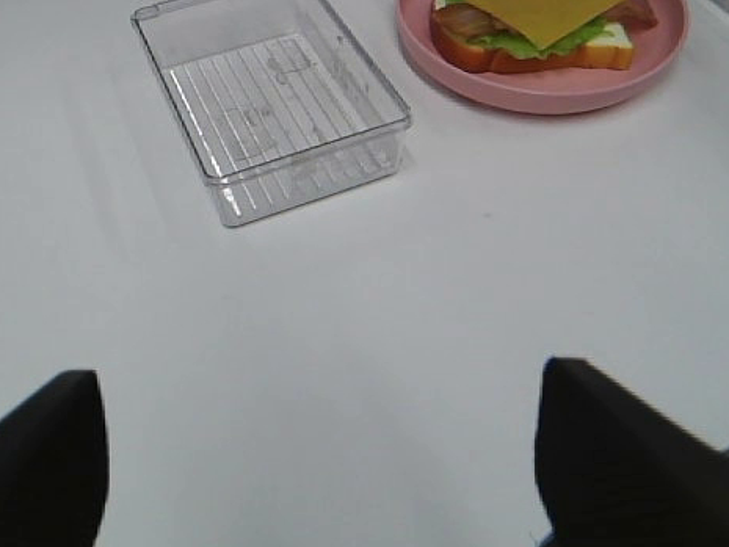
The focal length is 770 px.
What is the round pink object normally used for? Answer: It is normally used for holding or serving food.
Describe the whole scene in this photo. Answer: A white table holds a clear plastic bin near the top left and a pink plate with a sandwich near the top right. The sandwich has bread, green lettuce and a yellow slice that looks like cheese. Two dark gripper fingers show at the bottom corners, and most of the table between them is bare.
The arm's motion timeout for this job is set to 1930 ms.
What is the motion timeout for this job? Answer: The motion timeout is 1930 ms.
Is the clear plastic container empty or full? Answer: Empty
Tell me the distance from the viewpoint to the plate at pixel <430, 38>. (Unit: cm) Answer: 58.0
